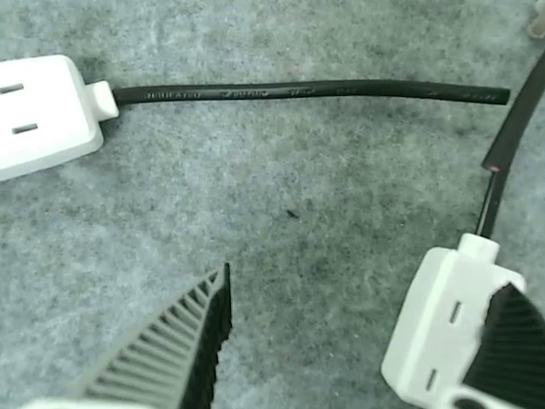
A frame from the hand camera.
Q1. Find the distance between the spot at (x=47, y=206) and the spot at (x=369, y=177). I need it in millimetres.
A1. Straight line: 110 mm.

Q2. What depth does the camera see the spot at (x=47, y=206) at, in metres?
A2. Roughly 0.141 m.

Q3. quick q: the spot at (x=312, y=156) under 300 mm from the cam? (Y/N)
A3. Y.

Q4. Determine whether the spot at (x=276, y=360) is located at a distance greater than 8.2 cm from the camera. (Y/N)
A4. Y.

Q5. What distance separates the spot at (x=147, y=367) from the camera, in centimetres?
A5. 8.0 cm, roughly.

